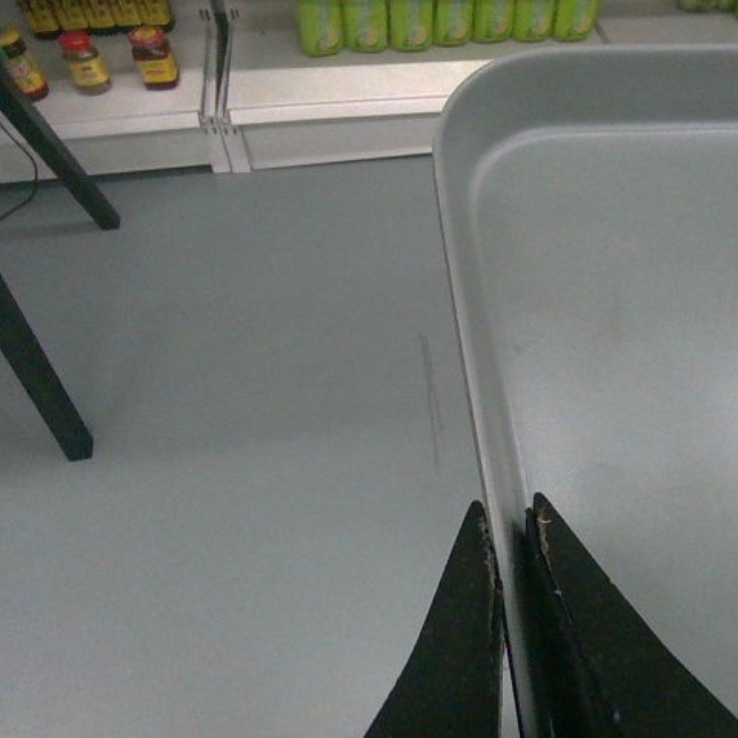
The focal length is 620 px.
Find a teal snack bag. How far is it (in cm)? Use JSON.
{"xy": [457, 26], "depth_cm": 142.5}
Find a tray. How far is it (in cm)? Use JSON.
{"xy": [686, 229], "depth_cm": 13.7}
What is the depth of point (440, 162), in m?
0.128
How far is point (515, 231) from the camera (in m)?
0.135
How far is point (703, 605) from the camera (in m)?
0.098
